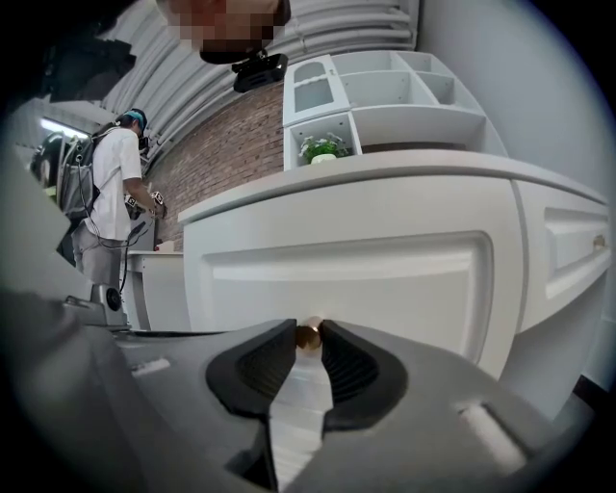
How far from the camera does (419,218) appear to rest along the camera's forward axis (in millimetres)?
96

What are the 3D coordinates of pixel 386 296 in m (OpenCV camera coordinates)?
(0.062, 0.039, 0.104)

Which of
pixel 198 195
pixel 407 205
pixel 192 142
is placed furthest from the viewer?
pixel 192 142

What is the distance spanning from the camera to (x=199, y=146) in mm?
1218

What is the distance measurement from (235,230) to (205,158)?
5.464 ft

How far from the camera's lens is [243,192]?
127mm

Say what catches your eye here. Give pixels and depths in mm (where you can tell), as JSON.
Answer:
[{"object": "person", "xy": [112, 183]}, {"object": "green plant", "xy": [322, 148], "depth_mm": 522}]

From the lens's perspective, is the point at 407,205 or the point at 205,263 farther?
the point at 205,263

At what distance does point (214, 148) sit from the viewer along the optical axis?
3.686ft

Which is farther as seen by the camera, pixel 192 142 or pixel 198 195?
pixel 192 142

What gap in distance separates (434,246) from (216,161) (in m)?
1.593

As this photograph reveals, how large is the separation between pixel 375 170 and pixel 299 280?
0.110 meters

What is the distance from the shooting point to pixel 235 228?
0.132 metres

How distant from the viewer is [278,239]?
122 mm

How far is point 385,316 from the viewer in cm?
10.4

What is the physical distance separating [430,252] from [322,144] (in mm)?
597

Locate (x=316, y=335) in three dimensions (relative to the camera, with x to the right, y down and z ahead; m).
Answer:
(0.006, 0.064, 0.096)

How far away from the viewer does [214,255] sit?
140 mm
